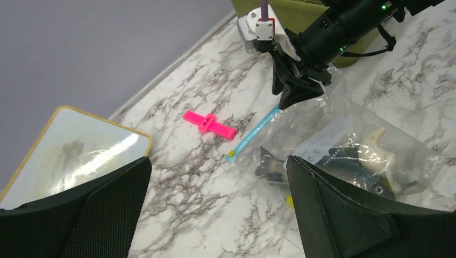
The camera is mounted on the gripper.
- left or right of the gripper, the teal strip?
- It's right for the teal strip.
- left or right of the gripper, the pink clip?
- It's left for the pink clip.
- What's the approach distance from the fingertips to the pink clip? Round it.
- Approx. 12 in.
